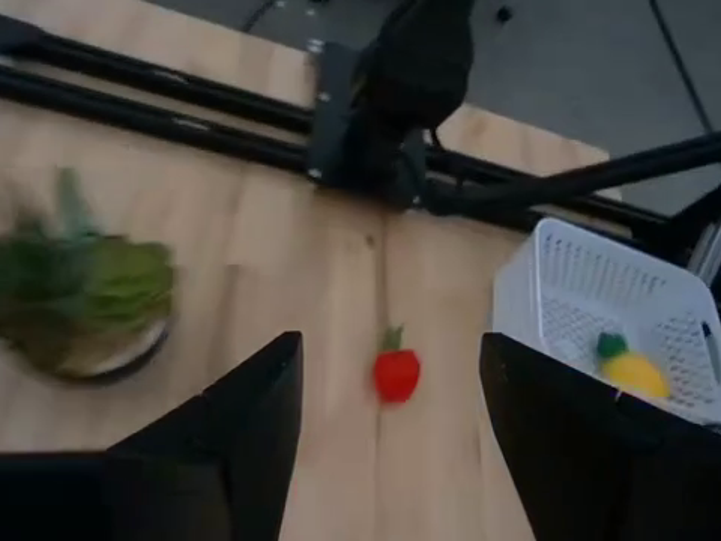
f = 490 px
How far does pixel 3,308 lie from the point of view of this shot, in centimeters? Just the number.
25.3
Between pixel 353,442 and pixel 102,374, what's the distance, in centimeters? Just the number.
18.5
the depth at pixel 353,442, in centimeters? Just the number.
37.3
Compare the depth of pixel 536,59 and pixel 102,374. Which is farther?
pixel 536,59
